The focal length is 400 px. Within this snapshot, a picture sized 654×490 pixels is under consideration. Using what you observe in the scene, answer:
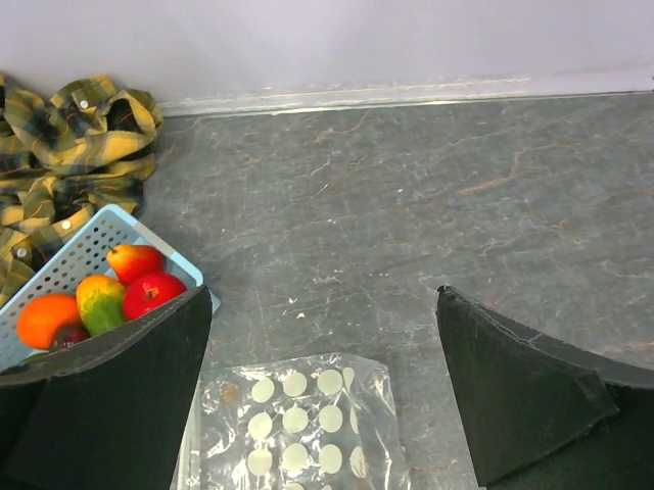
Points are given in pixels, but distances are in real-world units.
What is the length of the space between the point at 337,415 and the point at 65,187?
0.525 meters

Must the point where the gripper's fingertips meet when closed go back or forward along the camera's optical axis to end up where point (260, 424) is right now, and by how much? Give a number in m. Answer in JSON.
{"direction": "forward", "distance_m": 0.307}

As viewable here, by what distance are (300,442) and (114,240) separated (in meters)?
0.391

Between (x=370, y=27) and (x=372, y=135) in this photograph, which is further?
(x=372, y=135)

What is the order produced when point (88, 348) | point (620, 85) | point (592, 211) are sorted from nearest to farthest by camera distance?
point (88, 348) → point (592, 211) → point (620, 85)

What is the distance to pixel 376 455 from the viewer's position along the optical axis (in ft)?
1.415

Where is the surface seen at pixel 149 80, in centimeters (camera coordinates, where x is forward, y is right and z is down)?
(67.8, -30.3, -28.5)

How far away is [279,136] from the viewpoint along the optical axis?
2.162 ft

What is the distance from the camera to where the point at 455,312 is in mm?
129

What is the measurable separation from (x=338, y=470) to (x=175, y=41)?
634mm

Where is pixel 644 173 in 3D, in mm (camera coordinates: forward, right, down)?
(526, 423, -98)

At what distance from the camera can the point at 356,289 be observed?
0.526 meters

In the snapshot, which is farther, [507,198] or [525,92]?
[525,92]

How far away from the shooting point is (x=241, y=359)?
1.683ft

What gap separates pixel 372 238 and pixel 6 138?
633mm

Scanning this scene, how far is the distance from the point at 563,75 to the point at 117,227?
70.3cm

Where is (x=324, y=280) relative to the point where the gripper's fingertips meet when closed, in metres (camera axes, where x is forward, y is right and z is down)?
(0.390, -0.002, 0.029)

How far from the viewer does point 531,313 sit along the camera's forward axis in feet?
1.562

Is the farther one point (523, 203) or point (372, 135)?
point (372, 135)

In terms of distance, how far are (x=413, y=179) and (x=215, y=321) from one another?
1.130ft

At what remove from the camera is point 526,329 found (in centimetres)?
10.2

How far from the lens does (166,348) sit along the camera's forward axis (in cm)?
10.8

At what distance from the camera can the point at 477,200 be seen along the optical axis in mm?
550

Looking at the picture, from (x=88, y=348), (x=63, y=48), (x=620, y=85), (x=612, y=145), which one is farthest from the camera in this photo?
(x=63, y=48)

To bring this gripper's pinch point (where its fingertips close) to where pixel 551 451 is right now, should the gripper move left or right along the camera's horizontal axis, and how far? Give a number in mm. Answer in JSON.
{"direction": "right", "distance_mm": 44}

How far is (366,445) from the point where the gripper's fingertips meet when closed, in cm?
34.9

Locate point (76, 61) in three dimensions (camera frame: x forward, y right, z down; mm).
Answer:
(654, -415, -306)
